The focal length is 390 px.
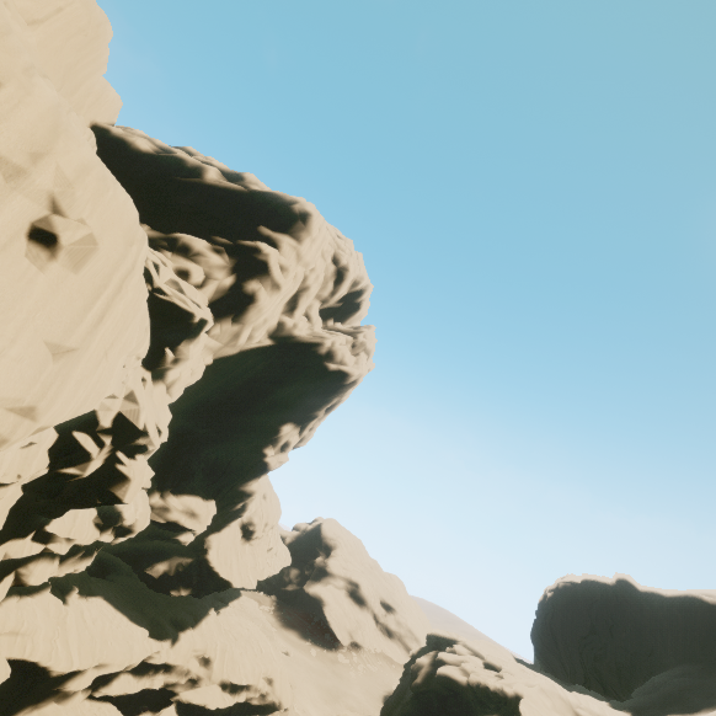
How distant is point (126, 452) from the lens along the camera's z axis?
18.9m

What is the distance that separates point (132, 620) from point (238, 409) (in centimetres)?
2048

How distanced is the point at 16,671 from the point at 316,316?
30.4 meters

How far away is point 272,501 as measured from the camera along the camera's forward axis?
174 ft

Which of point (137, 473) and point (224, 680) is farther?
point (224, 680)

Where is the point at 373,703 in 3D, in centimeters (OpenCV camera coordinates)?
(250, 5624, 6610)

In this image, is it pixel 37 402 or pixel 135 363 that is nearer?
pixel 37 402

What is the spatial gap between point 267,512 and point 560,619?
38.2 meters

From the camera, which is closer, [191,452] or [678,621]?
[191,452]

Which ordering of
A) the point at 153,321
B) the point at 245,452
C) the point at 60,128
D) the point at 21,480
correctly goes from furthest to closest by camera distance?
1. the point at 245,452
2. the point at 153,321
3. the point at 21,480
4. the point at 60,128

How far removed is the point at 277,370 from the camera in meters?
34.8

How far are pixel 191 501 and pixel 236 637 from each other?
21630 mm

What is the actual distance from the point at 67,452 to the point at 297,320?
20.5m

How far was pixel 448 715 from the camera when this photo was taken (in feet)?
114

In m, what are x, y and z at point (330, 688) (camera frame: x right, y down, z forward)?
(-4.41, 52.31, 64.25)

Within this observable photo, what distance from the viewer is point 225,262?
25069 millimetres

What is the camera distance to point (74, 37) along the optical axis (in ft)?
59.6

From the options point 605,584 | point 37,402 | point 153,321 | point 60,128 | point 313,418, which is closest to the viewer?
point 37,402

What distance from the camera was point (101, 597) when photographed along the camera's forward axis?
35.6 meters

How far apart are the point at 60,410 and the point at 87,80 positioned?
23571 mm

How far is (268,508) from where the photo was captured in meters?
51.4

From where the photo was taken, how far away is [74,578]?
106ft

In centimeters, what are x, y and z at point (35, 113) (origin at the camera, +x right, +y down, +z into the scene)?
(-819, -622, 990)
